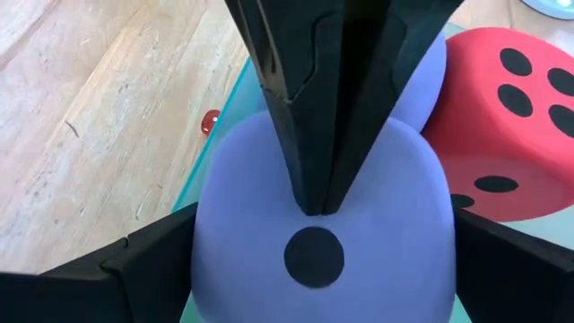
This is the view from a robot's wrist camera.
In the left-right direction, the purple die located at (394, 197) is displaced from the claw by 2.0cm to the right.
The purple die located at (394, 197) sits 8.5cm from the camera.
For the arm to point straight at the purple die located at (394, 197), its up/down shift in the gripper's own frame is 1.7cm up.
